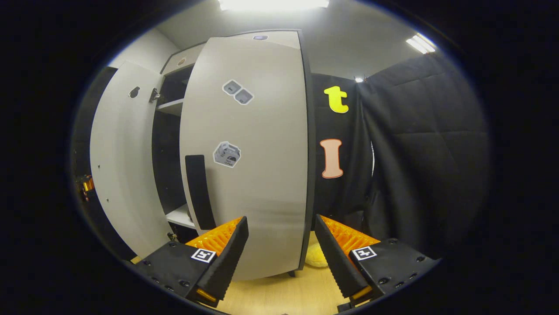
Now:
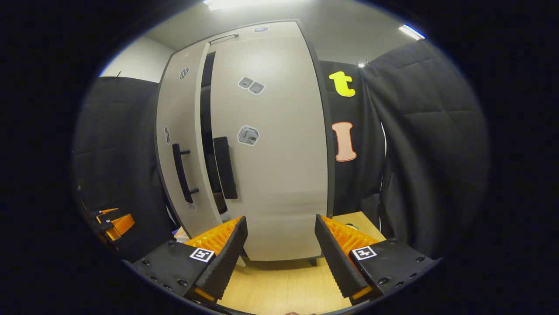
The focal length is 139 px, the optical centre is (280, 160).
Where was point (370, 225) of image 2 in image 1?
hidden
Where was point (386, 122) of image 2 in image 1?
[376, 141]
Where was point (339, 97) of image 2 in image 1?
[331, 113]
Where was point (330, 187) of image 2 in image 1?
[307, 210]
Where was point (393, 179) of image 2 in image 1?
[378, 197]
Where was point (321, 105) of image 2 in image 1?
[306, 127]
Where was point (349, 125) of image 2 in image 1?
[338, 142]
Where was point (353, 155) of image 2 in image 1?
[340, 172]
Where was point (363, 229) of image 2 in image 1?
hidden
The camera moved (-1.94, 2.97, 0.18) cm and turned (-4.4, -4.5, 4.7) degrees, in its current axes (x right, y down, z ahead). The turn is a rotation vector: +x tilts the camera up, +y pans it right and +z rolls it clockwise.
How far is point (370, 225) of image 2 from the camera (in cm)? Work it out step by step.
Same point in image 1: hidden, so can't triangulate
Depth ≈ 60.2 cm
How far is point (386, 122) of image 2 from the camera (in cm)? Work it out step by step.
Same point in image 1: (376, 141)
Lens distortion: too large to triangulate
Depth ≈ 75.3 cm
